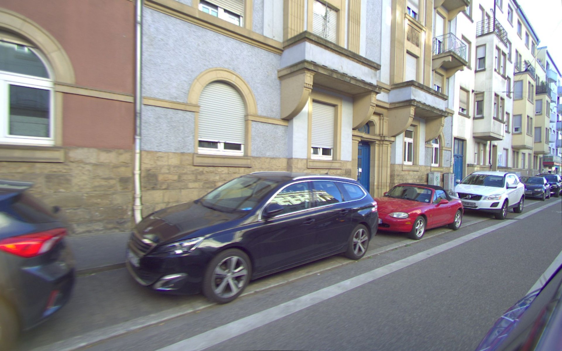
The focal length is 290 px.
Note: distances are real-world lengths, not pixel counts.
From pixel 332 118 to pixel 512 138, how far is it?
2625cm

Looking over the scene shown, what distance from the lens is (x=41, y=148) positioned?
17.4 ft

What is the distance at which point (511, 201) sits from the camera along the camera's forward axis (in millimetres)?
10665

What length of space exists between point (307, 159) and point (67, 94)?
21.0 ft

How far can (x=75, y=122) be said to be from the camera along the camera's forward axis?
18.6 feet

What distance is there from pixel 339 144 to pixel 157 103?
632cm

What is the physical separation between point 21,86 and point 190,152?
335 cm

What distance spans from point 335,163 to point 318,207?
20.0 feet

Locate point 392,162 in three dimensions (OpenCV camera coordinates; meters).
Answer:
(5.26, -0.41, 13.25)

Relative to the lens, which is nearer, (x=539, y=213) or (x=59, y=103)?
(x=59, y=103)

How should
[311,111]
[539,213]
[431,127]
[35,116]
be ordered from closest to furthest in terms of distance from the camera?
[35,116]
[311,111]
[539,213]
[431,127]

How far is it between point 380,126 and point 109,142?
35.0 feet

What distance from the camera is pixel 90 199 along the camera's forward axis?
579 centimetres

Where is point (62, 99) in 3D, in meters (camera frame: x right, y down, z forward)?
(-4.09, -1.34, 5.52)

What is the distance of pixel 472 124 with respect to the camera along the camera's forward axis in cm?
2012

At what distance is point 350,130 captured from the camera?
35.7 feet

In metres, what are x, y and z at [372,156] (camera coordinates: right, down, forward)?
(4.25, -0.66, 12.97)

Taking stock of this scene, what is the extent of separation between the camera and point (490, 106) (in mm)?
19869

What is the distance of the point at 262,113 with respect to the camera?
857 centimetres

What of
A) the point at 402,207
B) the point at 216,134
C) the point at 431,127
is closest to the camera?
the point at 402,207

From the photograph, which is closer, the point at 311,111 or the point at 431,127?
the point at 311,111

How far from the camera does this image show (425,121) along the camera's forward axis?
14.9 m

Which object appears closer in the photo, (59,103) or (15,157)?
(15,157)
